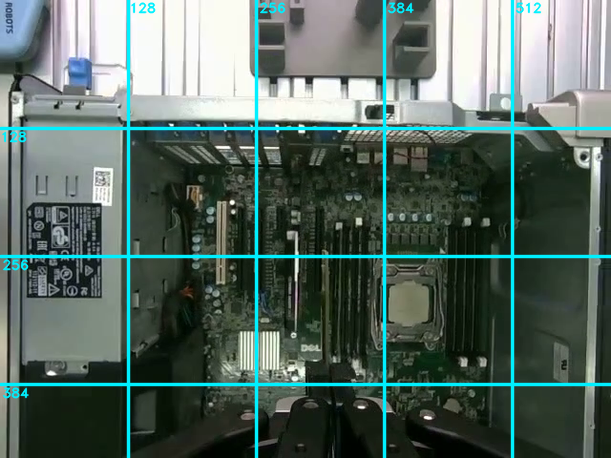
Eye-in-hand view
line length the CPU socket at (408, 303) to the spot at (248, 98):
265 millimetres
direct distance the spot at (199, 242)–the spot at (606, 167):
352 millimetres
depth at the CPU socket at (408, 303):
400 millimetres
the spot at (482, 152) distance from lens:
352 millimetres
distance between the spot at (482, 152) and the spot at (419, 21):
178 millimetres
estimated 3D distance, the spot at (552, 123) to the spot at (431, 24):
184 millimetres
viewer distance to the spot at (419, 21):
418 millimetres
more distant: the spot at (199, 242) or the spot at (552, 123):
the spot at (199, 242)
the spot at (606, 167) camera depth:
259 millimetres
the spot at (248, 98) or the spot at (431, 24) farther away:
the spot at (431, 24)
